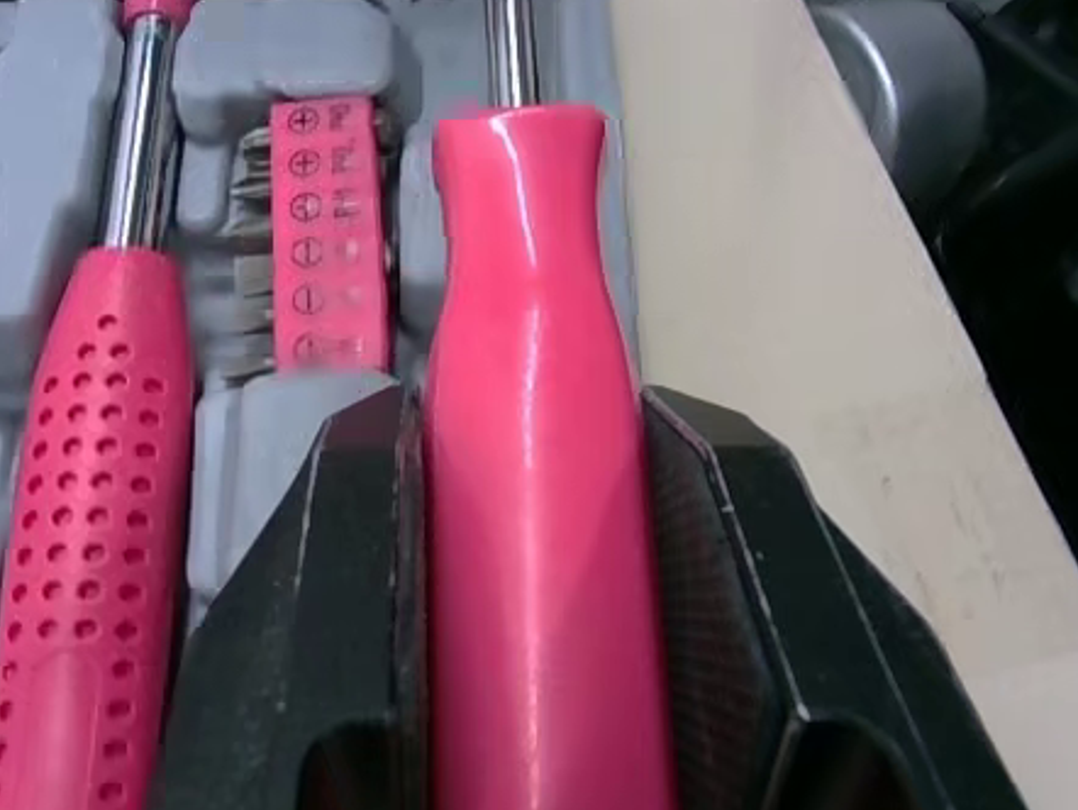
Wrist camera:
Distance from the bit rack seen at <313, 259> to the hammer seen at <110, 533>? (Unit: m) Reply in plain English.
The actual distance between the hammer seen at <110, 533> and the bit rack seen at <313, 259> is close to 0.05 metres.
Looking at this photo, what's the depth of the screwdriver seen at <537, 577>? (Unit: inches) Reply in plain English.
The z-distance from the camera to the screwdriver seen at <537, 577> is 3 inches.
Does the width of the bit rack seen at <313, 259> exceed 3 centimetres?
No
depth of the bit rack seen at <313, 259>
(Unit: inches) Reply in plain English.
The distance from the camera to the bit rack seen at <313, 259> is 5 inches.
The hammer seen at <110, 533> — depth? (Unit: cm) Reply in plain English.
The hammer seen at <110, 533> sits 11 centimetres from the camera.
